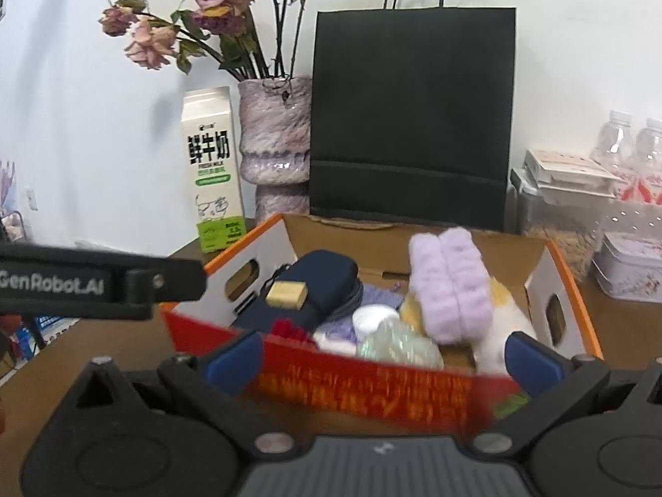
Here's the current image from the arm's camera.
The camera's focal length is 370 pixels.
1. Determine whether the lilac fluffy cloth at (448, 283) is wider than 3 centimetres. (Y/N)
Y
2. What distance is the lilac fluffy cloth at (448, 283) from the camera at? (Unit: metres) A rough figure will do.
About 0.27 metres from the camera.
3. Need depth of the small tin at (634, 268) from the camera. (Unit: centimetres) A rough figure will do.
That's 38 centimetres.
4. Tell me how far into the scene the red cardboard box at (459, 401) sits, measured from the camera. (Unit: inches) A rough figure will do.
The camera is 9 inches from the red cardboard box at (459, 401).
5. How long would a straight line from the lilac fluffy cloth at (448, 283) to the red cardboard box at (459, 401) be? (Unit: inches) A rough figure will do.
They're about 4 inches apart.
